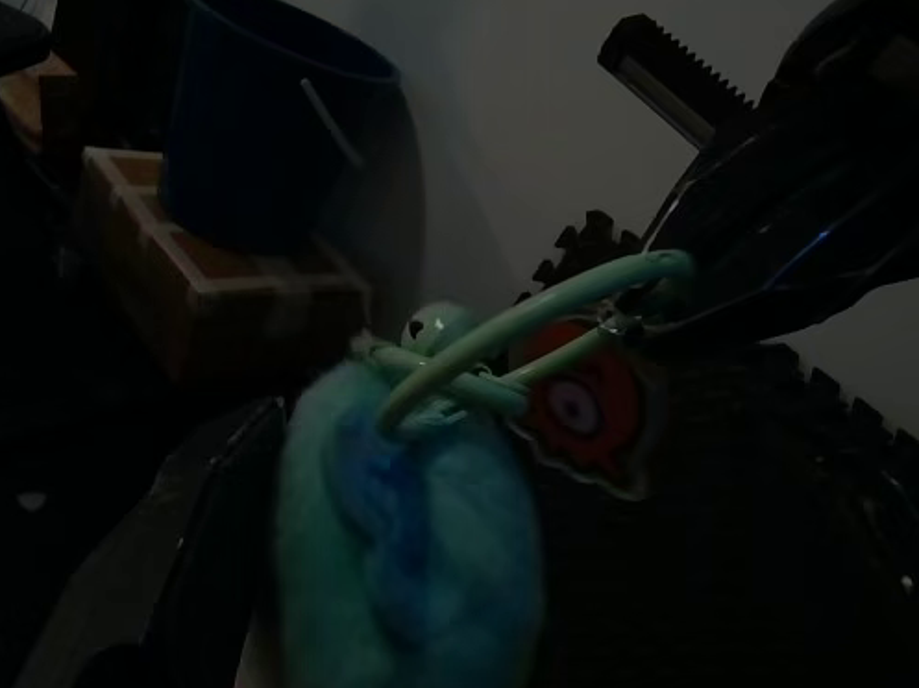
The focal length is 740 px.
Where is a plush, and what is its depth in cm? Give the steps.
Pixel: (409, 585)
Endpoints: (276, 570), (540, 572)
Size in the image = sqrt((540 - 276)**2 + (572 - 570)**2) = 264 px
Physical size ~ 3.4 cm
Depth = focal length * physical size / size in the image = 740 * 3.4 / 264 = 9.5 cm
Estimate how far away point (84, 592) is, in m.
0.068
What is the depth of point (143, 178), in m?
0.943
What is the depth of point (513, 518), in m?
0.096
